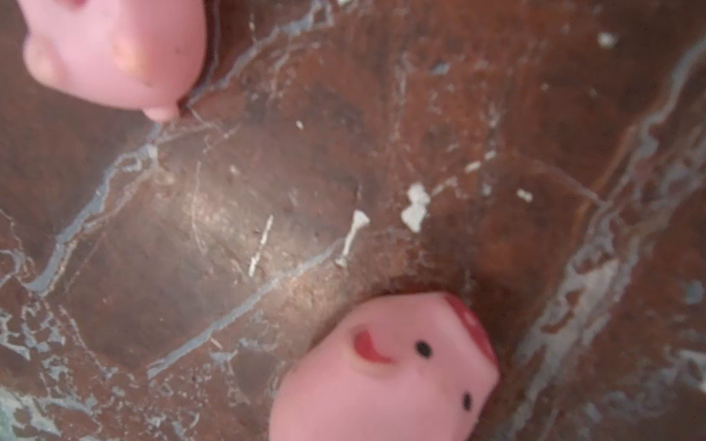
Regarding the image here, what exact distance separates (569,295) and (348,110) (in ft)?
0.18

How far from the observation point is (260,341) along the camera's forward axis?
9.8cm

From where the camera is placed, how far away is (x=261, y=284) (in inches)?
3.75

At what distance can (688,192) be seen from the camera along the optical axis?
0.255 feet

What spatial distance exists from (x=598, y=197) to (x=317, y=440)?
66mm

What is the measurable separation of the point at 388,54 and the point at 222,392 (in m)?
0.09

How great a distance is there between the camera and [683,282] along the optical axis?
0.08m

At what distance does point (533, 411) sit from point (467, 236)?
0.04m

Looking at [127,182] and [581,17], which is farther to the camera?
[127,182]

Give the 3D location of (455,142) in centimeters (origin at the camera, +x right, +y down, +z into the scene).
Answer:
(1.9, -1.4, 8.3)

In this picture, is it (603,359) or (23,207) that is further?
(23,207)

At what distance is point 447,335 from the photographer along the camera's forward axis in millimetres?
71

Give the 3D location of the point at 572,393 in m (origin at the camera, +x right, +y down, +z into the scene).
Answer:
(0.046, 0.034, 0.086)

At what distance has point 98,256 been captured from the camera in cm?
10.2

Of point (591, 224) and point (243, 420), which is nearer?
point (591, 224)

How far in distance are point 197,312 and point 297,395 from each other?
0.131ft

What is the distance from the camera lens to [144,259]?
0.329 ft

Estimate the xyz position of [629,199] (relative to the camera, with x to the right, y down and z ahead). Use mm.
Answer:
(50, -3, 79)

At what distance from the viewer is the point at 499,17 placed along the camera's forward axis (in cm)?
7.9

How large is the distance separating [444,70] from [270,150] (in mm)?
38

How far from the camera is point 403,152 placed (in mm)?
85
